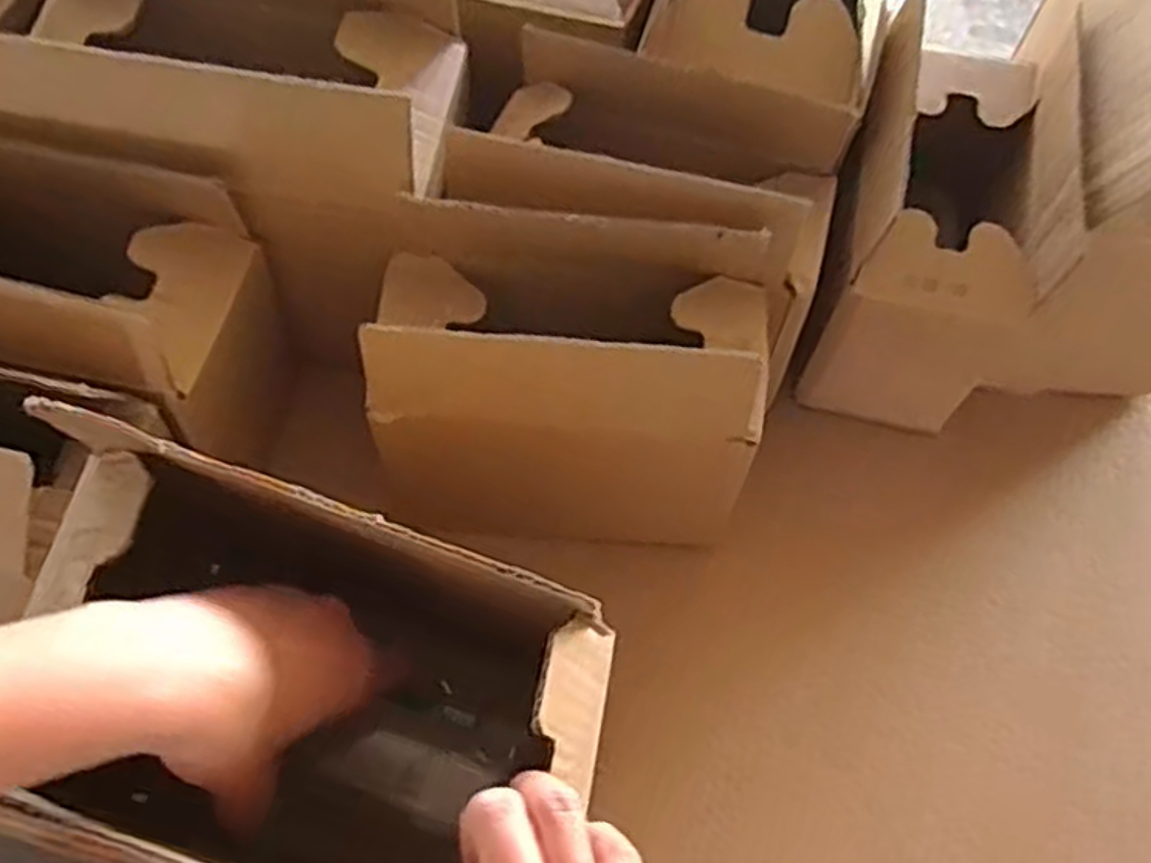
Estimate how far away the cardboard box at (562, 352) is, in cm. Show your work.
Edges: (360, 365), (770, 365)
Real size ~ 22.4 cm
Size in pixels = 770 - 360 = 410 px
Focal length ~ 960 px
Depth = focal length * real size / size in pixels = 960 * 22.4 / 410 = 52.4 cm
